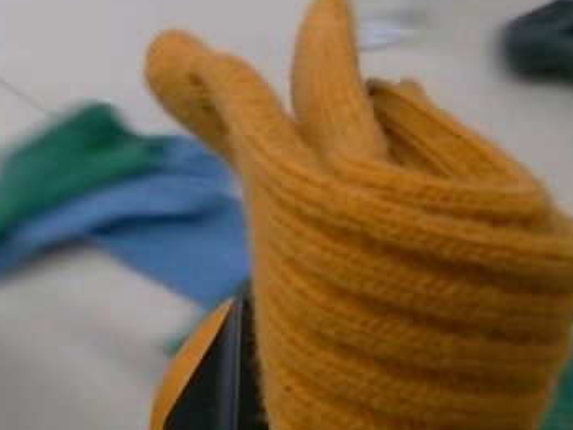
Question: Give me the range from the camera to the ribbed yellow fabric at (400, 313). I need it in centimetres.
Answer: Its depth is about 5.2 centimetres.

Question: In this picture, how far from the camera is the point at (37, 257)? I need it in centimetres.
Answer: Somewhere near 37.6 centimetres.

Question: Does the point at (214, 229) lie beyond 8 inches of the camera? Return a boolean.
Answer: true

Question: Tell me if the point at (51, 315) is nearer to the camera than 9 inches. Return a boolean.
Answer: false

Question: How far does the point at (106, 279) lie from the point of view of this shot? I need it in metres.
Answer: The point at (106, 279) sits about 0.361 metres away.

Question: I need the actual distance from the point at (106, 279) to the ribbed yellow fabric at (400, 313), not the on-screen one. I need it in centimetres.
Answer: 32.9 centimetres or so.

